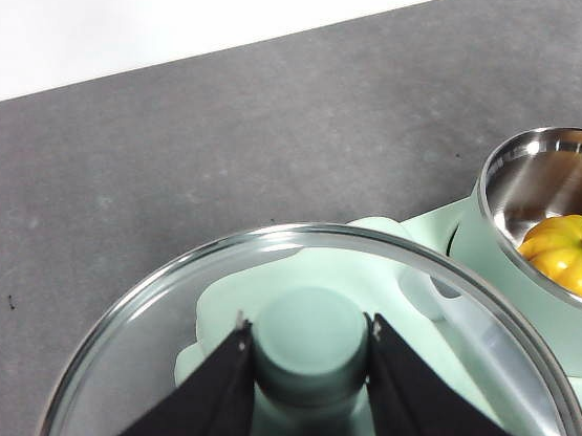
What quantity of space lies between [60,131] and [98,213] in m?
0.129

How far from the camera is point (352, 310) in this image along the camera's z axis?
0.383ft

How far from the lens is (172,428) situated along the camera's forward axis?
0.250 feet

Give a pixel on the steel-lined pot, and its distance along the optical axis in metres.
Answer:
[555,182], 0.356 metres

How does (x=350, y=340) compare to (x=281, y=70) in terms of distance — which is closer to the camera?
(x=350, y=340)

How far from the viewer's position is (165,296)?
17.7 cm

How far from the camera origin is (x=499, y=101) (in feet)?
1.906

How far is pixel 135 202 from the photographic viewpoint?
0.474 m

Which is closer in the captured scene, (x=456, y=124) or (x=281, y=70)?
(x=456, y=124)

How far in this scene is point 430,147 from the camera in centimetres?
53.0

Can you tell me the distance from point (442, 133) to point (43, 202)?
0.426 m

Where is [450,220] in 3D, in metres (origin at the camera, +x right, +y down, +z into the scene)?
(0.135, 0.002, 0.400)

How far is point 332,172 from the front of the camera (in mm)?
504

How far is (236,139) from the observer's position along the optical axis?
0.531m

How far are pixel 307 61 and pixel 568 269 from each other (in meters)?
0.425

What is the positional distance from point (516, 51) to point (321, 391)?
67.4cm

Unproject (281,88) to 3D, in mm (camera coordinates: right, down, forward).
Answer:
(-11, -160, 588)

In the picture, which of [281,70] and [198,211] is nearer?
[198,211]
